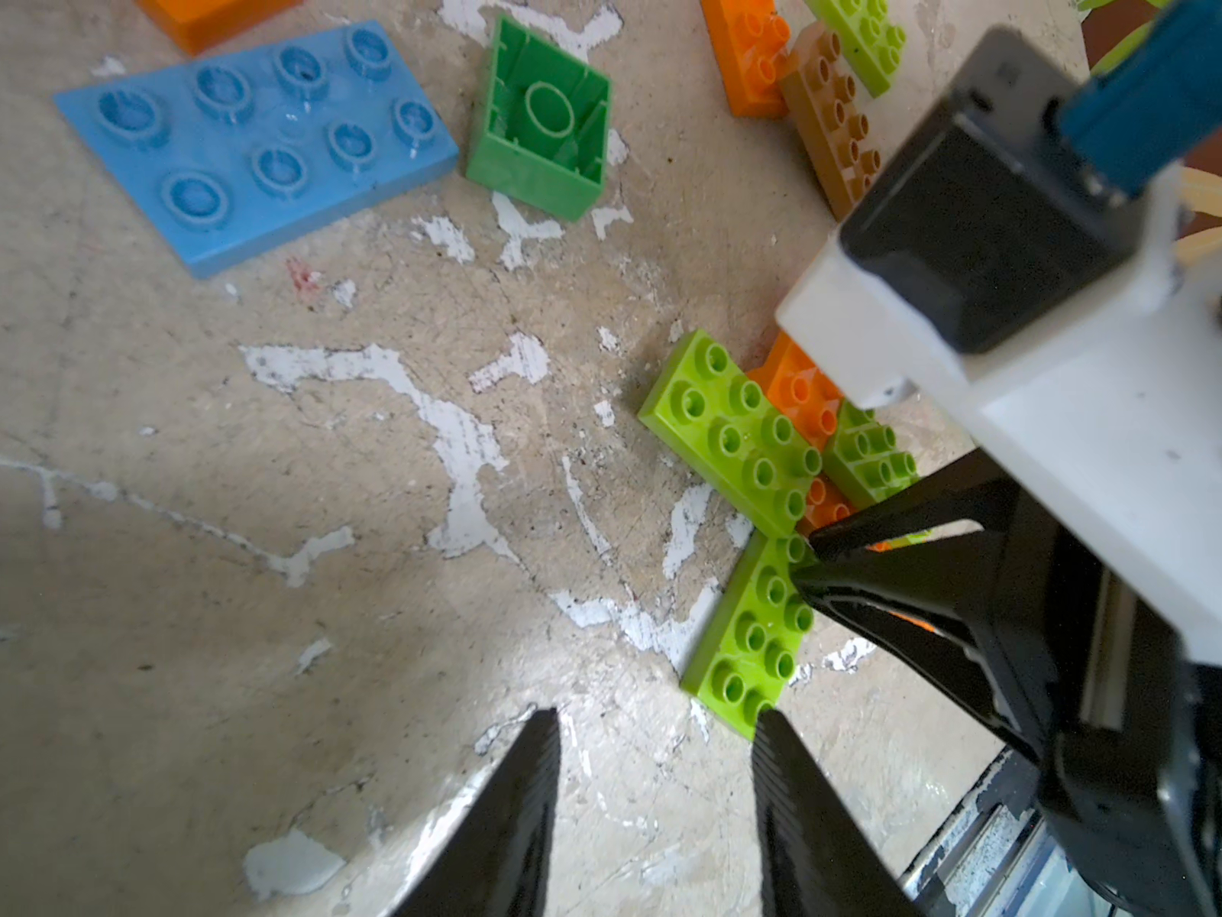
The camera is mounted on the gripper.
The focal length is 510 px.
How wide does the hand have to open to take the green square @ column 538, row 147, in m? Digits only. 0.035
Determine the length of the blue brick @ column 253, row 144. Report lengths in m. Digits only. 0.063
